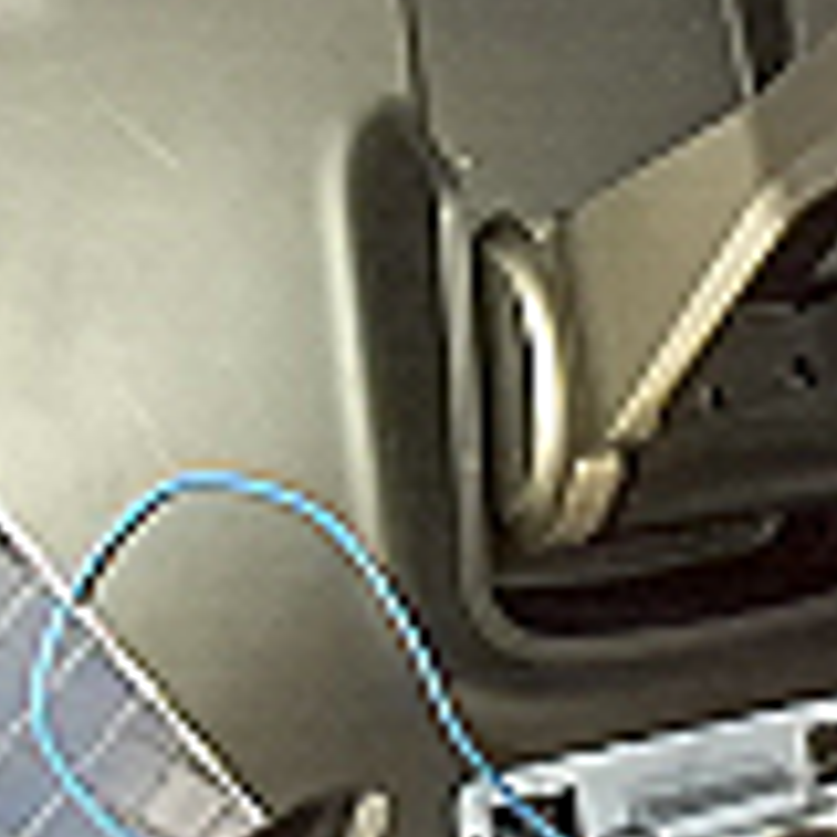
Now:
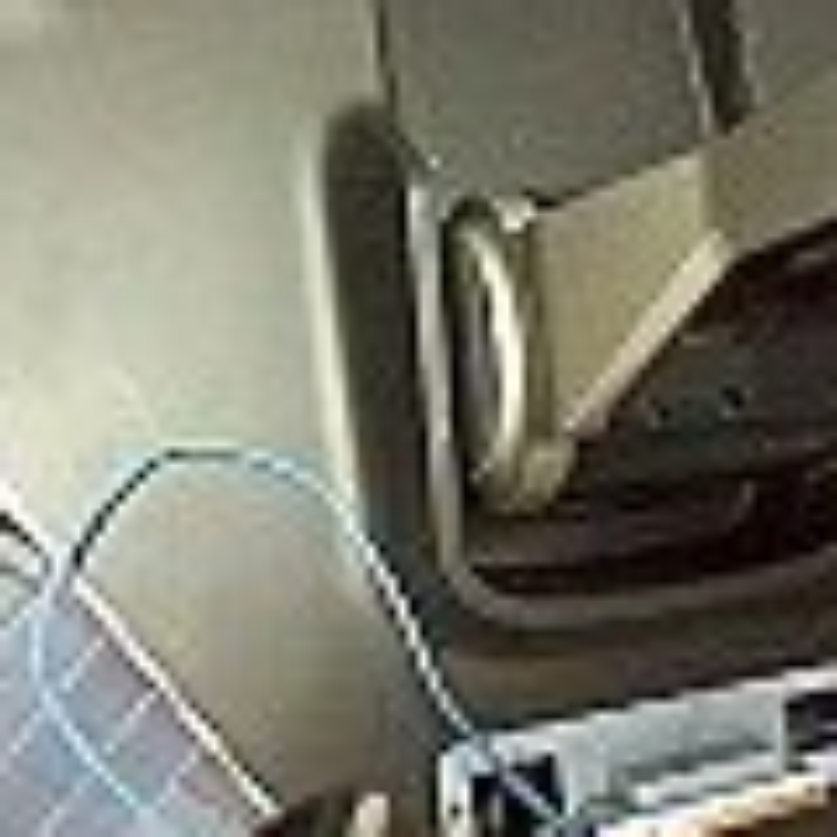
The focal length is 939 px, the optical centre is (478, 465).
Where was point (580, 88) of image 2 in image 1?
[619, 78]
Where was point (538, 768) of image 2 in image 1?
[559, 799]
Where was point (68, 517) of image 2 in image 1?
[76, 548]
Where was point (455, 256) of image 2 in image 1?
[486, 275]
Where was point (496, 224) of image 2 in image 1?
[528, 239]
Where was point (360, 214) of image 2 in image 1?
[386, 224]
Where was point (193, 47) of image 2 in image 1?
[208, 35]
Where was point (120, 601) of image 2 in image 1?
[122, 631]
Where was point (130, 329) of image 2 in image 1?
[140, 347]
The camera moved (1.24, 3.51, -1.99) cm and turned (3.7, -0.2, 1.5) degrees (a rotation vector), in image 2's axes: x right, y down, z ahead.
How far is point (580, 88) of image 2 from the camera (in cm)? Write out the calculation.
Same point in image 1: (619, 78)
Lens distortion: small
With the camera's turn undone = (619, 78) rotated by (-3.7, 0.2, -1.5) degrees = (610, 144)
Disparity in y = 144 - 88 = 56 px
Pixels from centre = 144 - 465 = -321 px
Depth = (focal length * move down - pixels from centre * move ahead) / disparity = (939 * 3.51 - (-321) * (-1.99)) / 56 = (3295.89 - 638.79) / 56 = 2657.1 / 56 = 47.4 cm
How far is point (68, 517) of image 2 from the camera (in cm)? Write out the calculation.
Same point in image 1: (76, 548)
Lens distortion: small
With the camera's turn undone = (76, 548) rotated by (-3.7, 0.2, -1.5) degrees = (80, 620)
Disparity in y = 620 - 517 = 103 px
Pixels from centre = 620 - 465 = 155 px
Depth = (focal length * move down - pixels from centre * move ahead) / disparity = (939 * 3.51 - 155 * (-1.99)) / 103 = (3295.89 - (-308.45)) / 103 = 3604.34 / 103 = 35.0 cm
